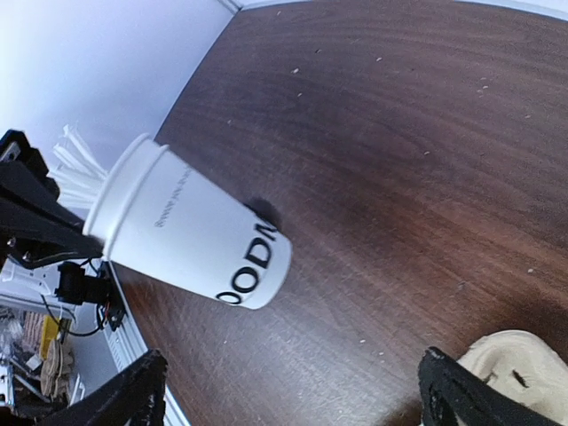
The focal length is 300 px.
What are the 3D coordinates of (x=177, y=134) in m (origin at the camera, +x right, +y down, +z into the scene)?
(-0.235, -0.162, 0.598)

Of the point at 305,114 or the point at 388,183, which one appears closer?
the point at 388,183

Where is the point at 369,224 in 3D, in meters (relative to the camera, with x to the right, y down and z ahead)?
(0.080, 0.014, 0.290)

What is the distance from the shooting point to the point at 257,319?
0.334m

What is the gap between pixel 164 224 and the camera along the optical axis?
159 millimetres

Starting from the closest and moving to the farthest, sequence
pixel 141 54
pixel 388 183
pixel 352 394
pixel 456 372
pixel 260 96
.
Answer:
pixel 456 372, pixel 352 394, pixel 388 183, pixel 260 96, pixel 141 54

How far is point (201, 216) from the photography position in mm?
171

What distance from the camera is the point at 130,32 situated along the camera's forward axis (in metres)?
0.562

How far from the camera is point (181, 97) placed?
656mm

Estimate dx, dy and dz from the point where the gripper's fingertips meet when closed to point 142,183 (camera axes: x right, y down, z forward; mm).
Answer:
(-82, -70, 60)

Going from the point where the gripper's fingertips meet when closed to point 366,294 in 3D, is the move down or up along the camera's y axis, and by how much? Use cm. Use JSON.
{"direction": "down", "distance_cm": 2.4}

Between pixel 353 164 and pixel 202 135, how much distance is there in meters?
0.323

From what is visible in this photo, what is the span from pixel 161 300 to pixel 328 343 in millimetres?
316

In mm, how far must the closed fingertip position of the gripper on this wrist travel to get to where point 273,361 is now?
240

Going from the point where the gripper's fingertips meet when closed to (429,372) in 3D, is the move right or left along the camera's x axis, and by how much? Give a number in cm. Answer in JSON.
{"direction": "right", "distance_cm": 4.6}

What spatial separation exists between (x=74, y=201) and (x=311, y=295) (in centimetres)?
49.2

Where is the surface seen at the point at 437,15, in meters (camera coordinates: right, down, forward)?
(0.197, -0.257, 0.305)

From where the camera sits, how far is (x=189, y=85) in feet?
2.141

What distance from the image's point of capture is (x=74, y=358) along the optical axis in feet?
2.199

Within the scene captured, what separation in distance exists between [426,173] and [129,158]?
25.1cm

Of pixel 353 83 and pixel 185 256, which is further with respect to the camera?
pixel 353 83

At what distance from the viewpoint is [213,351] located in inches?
14.15

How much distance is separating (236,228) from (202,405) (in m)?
0.311

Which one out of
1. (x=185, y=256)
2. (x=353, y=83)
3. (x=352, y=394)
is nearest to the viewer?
(x=185, y=256)

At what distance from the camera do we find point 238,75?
527mm

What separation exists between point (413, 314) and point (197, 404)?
1.036 feet
